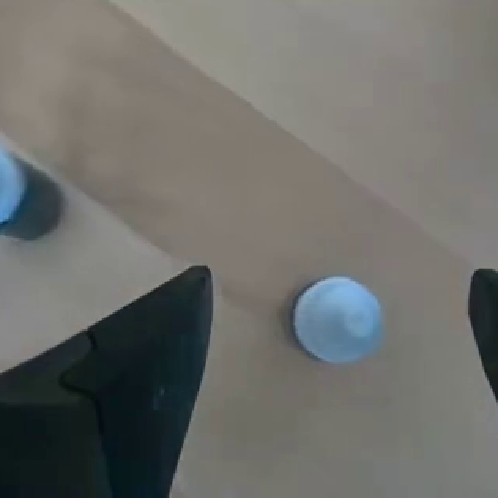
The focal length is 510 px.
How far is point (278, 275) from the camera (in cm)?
14.3
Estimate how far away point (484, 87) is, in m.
0.161
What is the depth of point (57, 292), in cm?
13.5
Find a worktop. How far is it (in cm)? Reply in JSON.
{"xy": [267, 89], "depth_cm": 15.2}
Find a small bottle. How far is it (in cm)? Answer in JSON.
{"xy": [338, 319], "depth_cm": 13.5}
